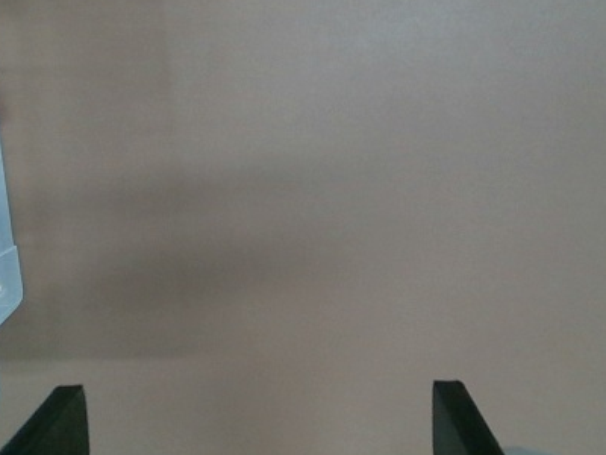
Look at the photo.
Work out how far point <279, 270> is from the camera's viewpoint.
64.2 centimetres

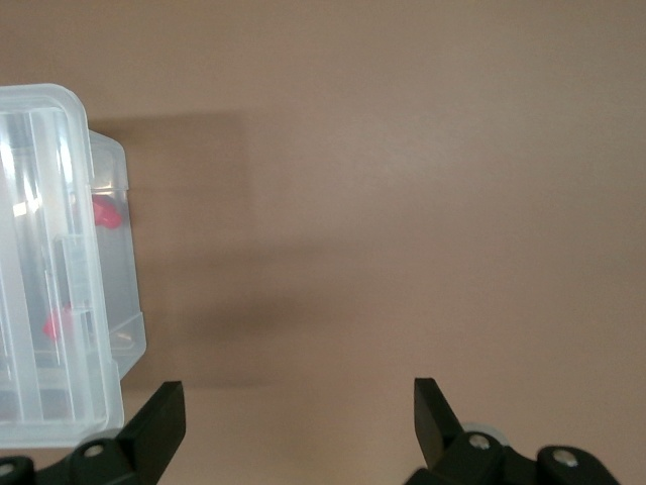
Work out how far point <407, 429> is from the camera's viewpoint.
61.2 centimetres

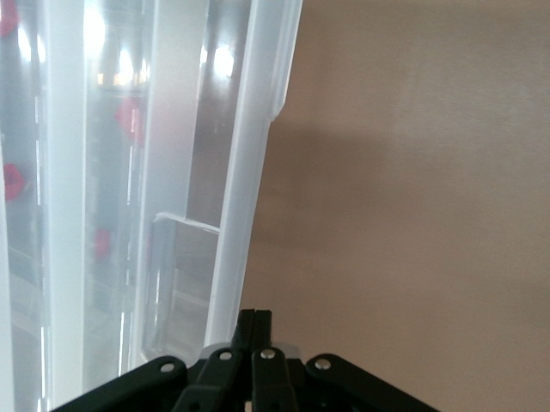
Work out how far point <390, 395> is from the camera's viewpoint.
9.4 centimetres

